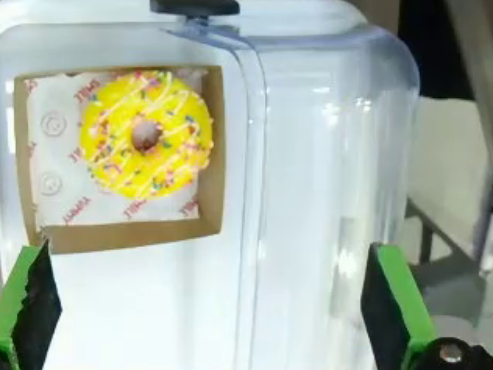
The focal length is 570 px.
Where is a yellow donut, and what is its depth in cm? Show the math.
Location: (147, 125)
Opposite edges: (84, 155), (208, 113)
Size in pixels = √((208 − 84)² + (155 − 113)²) = 131 px
Physical size ≈ 8.9 cm
Distance = focal length × physical size ÷ size in pixels = 570 × 8.9 ÷ 131 = 38.7 cm
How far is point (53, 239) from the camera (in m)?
0.391
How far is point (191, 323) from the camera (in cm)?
45.8
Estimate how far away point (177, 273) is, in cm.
44.5
